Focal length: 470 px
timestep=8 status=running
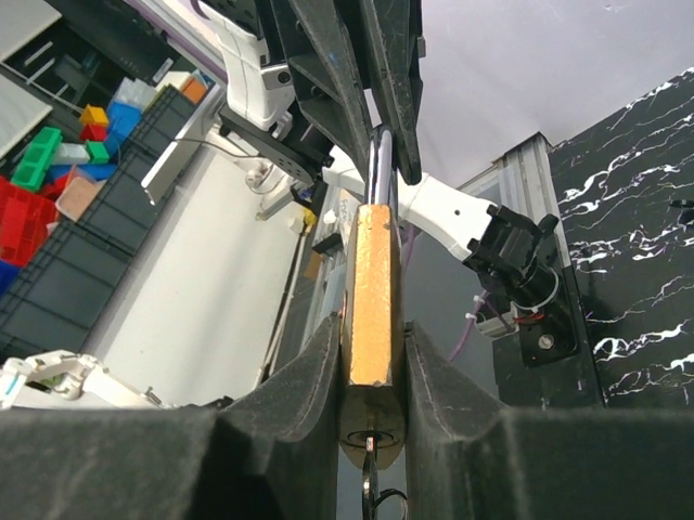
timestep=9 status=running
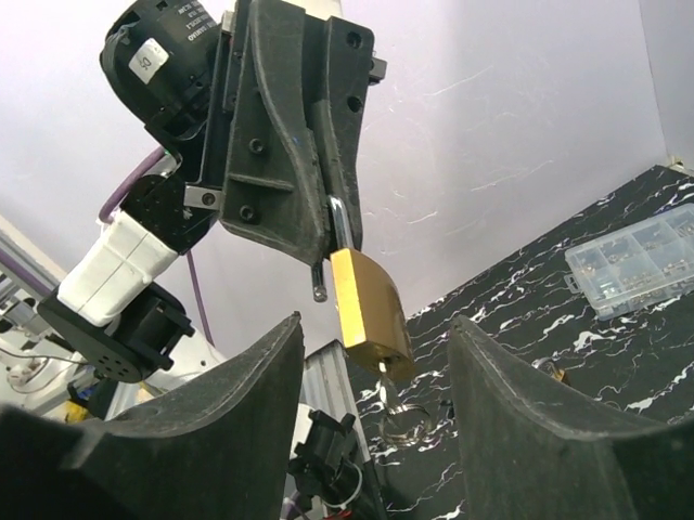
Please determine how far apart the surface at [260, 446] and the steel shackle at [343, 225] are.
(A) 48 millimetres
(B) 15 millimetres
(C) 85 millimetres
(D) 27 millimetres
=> (C)
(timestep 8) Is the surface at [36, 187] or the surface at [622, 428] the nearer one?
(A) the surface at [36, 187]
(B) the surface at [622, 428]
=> (B)
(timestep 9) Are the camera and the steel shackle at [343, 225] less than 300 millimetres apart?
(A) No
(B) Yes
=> (B)
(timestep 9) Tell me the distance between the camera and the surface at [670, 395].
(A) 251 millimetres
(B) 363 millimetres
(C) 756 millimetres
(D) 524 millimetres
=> (D)
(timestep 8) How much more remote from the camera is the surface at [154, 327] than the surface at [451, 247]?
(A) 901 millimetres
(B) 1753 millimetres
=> (B)
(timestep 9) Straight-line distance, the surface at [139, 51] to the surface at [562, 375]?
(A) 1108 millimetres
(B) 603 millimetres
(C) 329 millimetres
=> (B)
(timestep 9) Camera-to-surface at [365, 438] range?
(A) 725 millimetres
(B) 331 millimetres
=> (A)
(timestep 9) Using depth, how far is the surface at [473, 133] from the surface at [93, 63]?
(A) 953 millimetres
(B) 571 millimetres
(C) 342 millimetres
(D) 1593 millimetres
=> (B)
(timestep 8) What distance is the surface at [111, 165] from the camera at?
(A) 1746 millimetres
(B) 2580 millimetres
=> (B)
